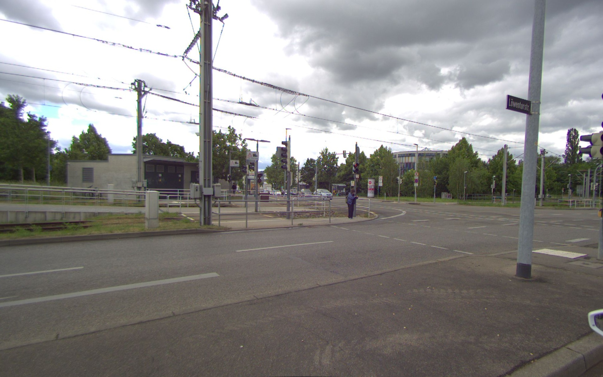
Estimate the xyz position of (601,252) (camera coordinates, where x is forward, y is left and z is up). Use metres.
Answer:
(7.07, -6.81, -1.36)

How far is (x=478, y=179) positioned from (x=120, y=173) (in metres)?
63.4

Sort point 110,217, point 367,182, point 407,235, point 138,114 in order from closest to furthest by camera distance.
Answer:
point 407,235
point 110,217
point 138,114
point 367,182

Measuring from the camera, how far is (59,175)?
32.8 m

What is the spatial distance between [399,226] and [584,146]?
6259 mm

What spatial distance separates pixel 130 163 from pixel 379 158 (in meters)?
57.0

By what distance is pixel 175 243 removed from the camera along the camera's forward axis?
25.7 ft

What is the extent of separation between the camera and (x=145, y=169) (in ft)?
89.2

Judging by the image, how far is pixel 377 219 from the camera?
49.1 ft

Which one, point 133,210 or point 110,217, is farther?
point 133,210

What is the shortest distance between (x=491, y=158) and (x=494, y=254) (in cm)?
7313

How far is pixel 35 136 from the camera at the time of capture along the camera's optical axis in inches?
994

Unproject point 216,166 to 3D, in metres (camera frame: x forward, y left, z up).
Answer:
(30.80, 8.72, 2.38)

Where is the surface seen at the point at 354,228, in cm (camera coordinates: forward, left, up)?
(1130, -185, -134)

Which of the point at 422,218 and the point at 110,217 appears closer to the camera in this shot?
the point at 110,217

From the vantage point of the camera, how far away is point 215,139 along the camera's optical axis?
30.8 metres

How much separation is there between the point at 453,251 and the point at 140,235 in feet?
28.0

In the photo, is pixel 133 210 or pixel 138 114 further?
pixel 138 114

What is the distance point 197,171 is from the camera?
11.1 m

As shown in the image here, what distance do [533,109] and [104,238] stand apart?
1008 centimetres

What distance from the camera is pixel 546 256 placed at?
7054 mm

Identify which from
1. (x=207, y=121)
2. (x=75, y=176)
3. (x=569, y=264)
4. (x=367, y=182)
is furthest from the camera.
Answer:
(x=367, y=182)

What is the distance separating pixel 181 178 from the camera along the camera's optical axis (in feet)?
104
